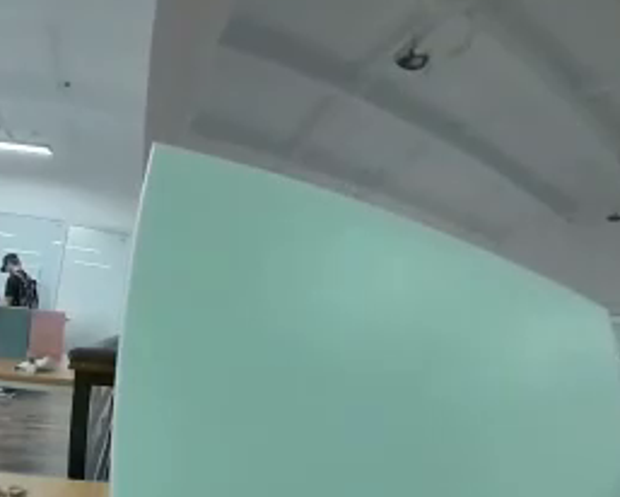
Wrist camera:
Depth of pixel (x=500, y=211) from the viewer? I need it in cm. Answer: 547.2 cm.
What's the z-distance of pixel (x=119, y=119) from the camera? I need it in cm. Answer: 451.5 cm.
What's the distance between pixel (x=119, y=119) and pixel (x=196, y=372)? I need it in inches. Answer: 210.1 in.
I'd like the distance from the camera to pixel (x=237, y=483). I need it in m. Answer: 0.068 m.
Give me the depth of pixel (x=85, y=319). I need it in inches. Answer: 174.6 in.
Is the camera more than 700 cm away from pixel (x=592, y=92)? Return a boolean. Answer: False
